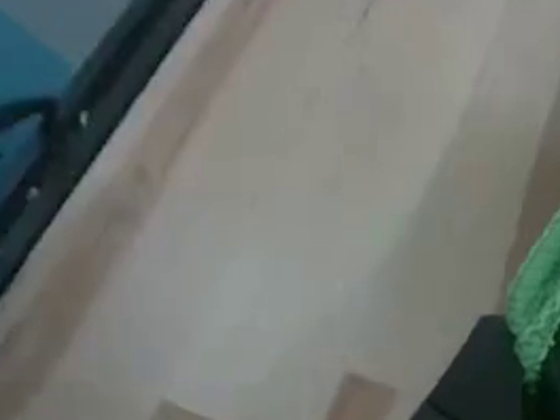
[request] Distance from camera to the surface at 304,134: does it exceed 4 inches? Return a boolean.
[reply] true
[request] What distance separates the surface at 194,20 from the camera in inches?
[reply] Looks like 9.6 inches.
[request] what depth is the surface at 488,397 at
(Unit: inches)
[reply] About 2.8 inches.
